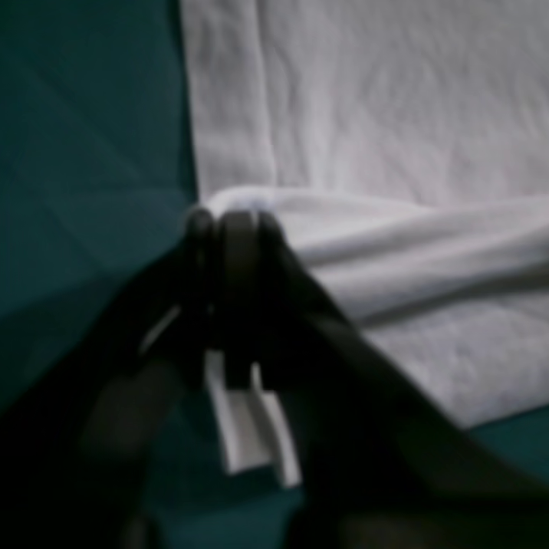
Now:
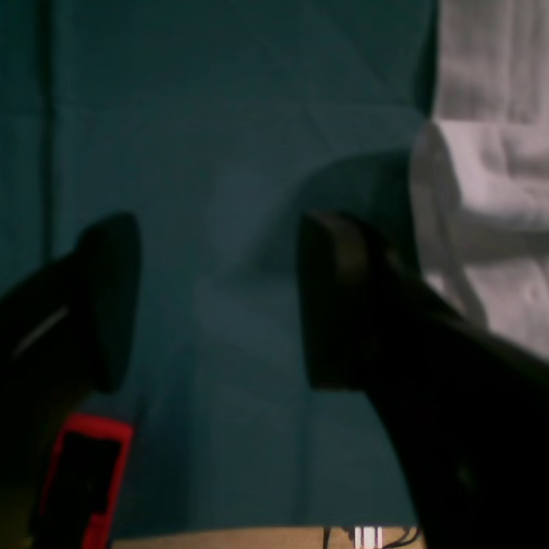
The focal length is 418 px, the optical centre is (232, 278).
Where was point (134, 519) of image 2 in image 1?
out of view
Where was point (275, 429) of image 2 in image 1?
out of view
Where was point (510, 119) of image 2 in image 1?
[281, 190]
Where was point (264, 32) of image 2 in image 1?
out of view
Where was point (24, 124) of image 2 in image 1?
out of view
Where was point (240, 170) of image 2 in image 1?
out of view
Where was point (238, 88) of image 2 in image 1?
out of view
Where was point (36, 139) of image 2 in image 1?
out of view
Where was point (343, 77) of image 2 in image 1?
[86, 167]
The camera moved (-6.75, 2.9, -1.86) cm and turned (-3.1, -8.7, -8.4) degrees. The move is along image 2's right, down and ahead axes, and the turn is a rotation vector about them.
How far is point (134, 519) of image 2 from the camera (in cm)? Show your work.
In image 1: out of view, so can't triangulate
Depth by eye ~ 16.9 cm
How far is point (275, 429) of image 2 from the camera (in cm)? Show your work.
In image 1: out of view, so can't triangulate
Depth by eye ~ 17.0 cm
